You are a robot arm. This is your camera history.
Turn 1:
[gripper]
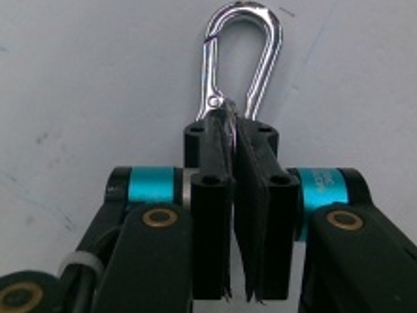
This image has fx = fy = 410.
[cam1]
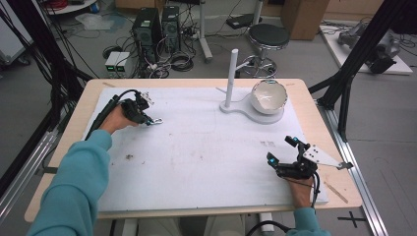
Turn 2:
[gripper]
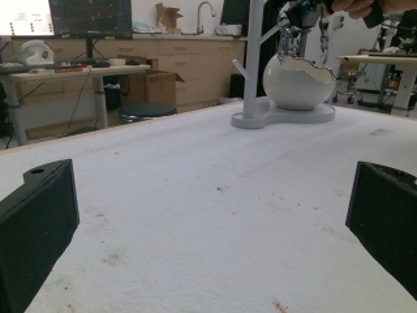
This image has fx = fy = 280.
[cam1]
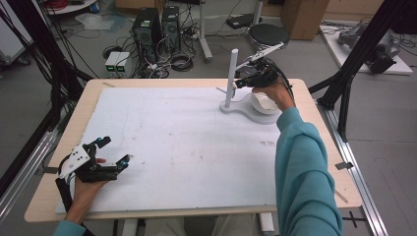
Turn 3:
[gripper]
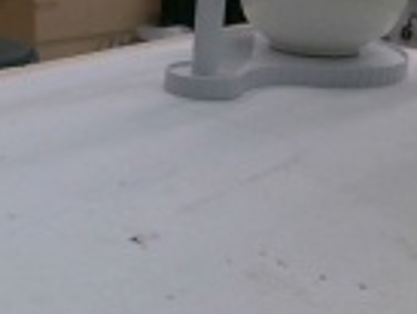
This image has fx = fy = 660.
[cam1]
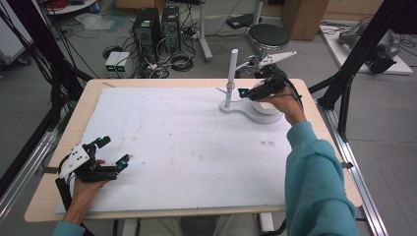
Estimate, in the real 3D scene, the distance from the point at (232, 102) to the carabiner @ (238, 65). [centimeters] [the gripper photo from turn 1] 1.2
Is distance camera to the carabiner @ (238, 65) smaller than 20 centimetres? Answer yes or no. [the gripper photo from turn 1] Yes.
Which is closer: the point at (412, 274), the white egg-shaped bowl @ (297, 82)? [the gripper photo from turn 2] point at (412, 274)
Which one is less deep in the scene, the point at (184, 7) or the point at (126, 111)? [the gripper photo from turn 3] point at (126, 111)
